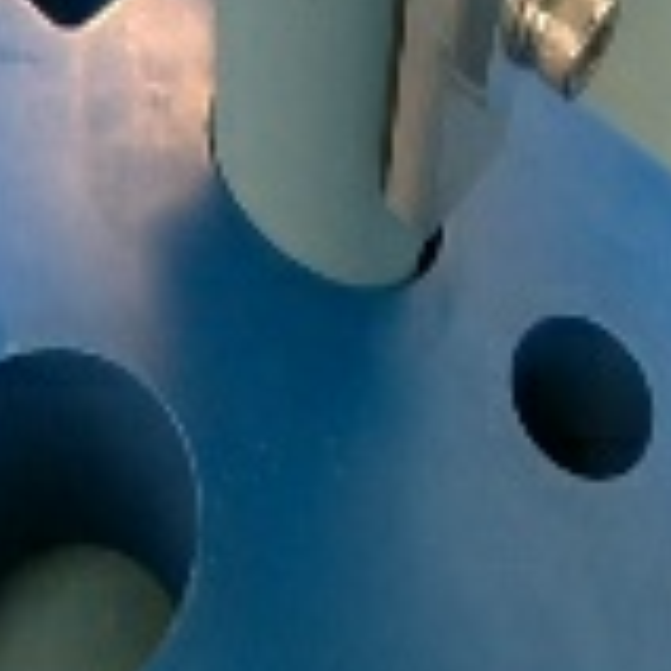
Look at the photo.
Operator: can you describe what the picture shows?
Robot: it's a blurry close-up of a smooth blue plate with round holes and a rounded slot, with a shiny metallic piece near the top edge.
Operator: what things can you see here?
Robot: a blue surface with several holes in it, a greyish-green rounded shape at the top, and a shiny metal bit near the top right.
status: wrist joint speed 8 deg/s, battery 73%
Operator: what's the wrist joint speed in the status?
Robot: 8 deg/s
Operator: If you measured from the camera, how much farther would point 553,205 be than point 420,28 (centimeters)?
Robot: 5.6 centimeters
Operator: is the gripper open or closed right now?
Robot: i can't tell, since no gripper jaws are clearly visible in this view.
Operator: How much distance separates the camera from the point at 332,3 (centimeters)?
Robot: 12.3 centimeters
